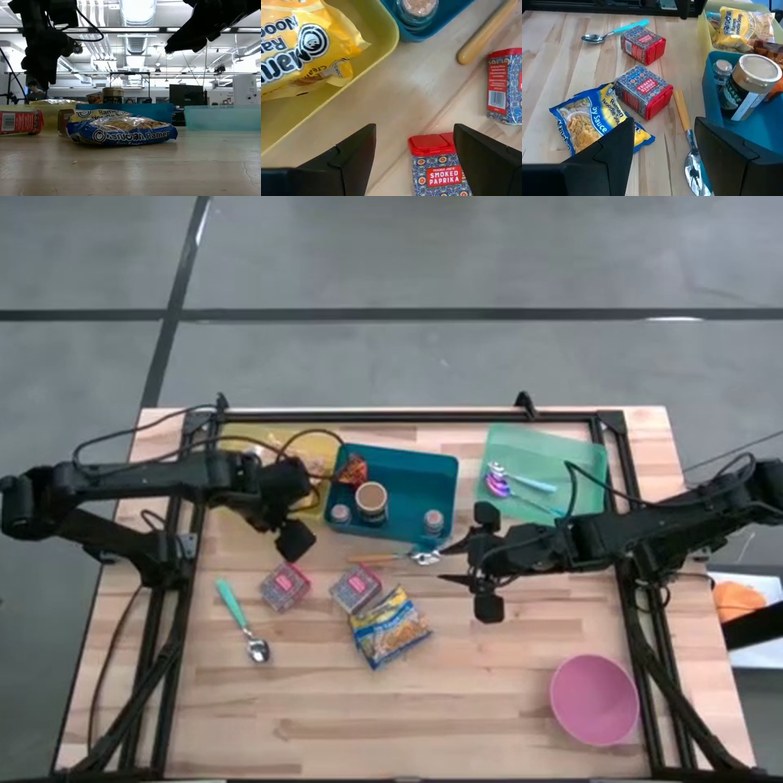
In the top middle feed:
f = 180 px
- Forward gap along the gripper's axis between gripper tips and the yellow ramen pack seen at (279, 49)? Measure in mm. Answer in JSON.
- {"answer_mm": 26}
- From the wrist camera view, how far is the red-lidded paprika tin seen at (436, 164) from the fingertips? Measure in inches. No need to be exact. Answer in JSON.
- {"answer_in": 4}
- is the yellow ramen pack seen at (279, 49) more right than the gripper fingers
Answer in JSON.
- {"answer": false}
